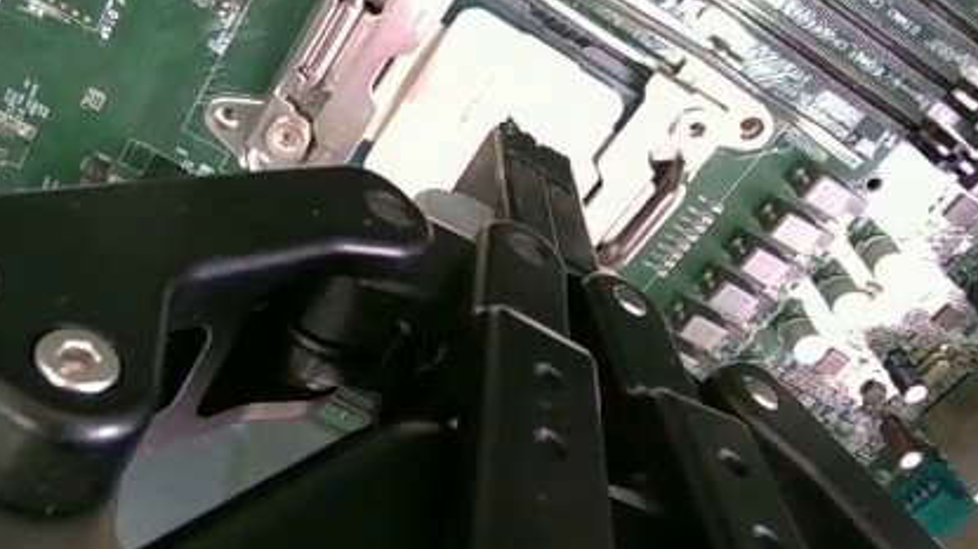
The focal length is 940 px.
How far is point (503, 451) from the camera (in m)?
0.080
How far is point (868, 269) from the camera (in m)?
0.205
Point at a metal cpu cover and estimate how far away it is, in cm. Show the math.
Pixel: (399, 76)
Endpoints: (321, 3), (681, 195)
Size in the image = √((681 - 321)² + (195 - 3)²) = 408 px
Real size ≈ 8.3 cm
Distance = focal length × real size / size in the image = 940 × 8.3 / 408 = 19.1 cm
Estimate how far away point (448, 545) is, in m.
0.073
